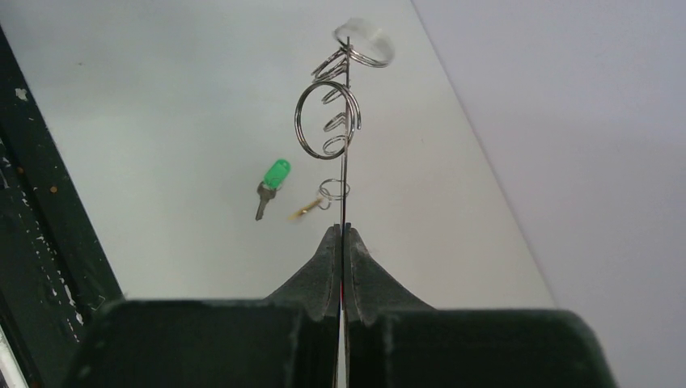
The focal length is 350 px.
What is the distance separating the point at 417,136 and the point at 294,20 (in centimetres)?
29.3

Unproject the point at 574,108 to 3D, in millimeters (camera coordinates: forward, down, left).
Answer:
(621, -154, -411)

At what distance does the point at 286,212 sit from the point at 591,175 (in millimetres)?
561

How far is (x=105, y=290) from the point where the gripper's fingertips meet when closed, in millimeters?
307

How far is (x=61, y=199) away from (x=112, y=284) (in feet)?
0.319

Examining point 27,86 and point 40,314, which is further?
point 27,86

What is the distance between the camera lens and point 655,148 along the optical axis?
558 mm

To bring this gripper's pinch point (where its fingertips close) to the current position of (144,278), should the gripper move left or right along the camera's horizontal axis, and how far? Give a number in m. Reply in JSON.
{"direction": "left", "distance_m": 0.205}

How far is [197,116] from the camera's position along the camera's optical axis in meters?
0.432

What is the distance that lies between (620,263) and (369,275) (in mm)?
764

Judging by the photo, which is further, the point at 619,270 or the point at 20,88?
the point at 619,270

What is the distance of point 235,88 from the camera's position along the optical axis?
47.2 centimetres

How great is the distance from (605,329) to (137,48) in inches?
37.53

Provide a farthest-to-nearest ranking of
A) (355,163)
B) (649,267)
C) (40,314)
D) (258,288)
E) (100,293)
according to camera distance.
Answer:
(649,267) → (355,163) → (258,288) → (100,293) → (40,314)

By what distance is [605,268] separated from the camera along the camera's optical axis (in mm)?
673

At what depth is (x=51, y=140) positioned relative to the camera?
34.6 centimetres

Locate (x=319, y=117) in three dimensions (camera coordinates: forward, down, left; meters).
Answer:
(0.541, -0.119, 0.041)

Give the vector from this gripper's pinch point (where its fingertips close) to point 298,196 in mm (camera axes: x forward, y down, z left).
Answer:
(332, -14, 63)

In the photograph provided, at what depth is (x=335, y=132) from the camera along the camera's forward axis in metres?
0.553

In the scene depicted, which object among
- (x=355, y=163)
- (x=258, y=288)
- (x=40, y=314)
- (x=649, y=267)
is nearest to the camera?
(x=40, y=314)

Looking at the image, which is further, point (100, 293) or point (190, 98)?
point (190, 98)

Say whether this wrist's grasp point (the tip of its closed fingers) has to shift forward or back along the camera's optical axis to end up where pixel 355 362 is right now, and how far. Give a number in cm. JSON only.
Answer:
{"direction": "back", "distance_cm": 9.4}

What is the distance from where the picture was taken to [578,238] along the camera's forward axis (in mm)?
692

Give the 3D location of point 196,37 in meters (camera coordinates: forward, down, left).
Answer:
(0.459, -0.208, 0.198)

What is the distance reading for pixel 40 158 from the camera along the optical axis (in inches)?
13.28

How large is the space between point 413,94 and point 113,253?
22.15 inches

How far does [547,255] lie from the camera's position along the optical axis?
74.9cm
